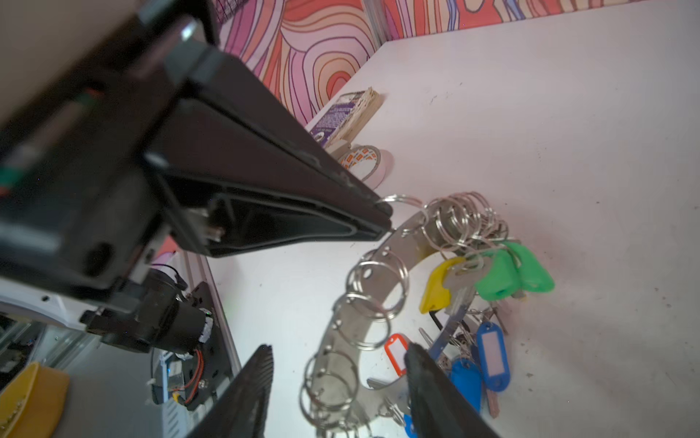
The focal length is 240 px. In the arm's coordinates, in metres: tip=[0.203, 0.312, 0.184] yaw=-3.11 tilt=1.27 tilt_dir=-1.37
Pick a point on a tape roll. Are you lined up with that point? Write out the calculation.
Tape roll: at (361, 160)
Spot straight below the gripper: (333, 357)
Offset right in the picture ~ -0.025 m, ignoring height (the point only appears right of the landing spot because of the viewpoint)
Offset up in the picture ~ 0.327 m
Picture right, in the arm's axes = (cos(yaw), sin(yaw)) = (cos(-3.11), sin(-3.11)) = (-1.000, -0.032)
Picture up, in the arm's axes = (-sin(yaw), cos(yaw)) = (0.032, -1.000)
Move = offset right * picture right + offset up * picture up = -0.025 * (-1.000, -0.032) + 0.327 * (0.032, -1.000) = (0.035, -0.326) m
New position = tip + move = (0.203, 0.312) + (0.035, -0.326) = (0.238, -0.014) m
Length of the move = sqrt(0.035**2 + (-0.326)**2) = 0.328 m
Lined up (within 0.02 m)? 0.328 >= 0.02, so no
